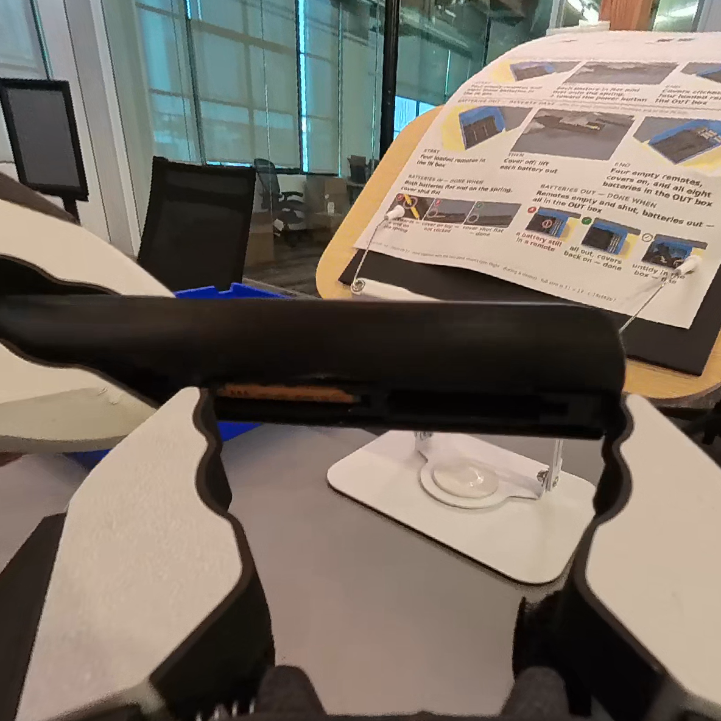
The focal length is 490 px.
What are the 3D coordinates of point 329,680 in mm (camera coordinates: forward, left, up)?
(265, 16, -185)

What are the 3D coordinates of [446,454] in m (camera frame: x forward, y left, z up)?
(0.486, -0.092, -0.099)

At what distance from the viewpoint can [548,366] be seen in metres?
0.106

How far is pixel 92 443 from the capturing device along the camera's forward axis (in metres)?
0.133

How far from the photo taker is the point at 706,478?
8.3 centimetres

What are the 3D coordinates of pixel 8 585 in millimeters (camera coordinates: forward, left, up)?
(73, 49, -33)

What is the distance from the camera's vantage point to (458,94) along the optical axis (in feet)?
1.628

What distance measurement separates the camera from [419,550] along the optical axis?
1.198ft

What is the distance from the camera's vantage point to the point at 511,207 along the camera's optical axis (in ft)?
1.258

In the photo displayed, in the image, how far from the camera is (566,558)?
0.350 m

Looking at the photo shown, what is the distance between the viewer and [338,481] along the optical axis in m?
0.444

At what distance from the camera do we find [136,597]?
0.069 meters
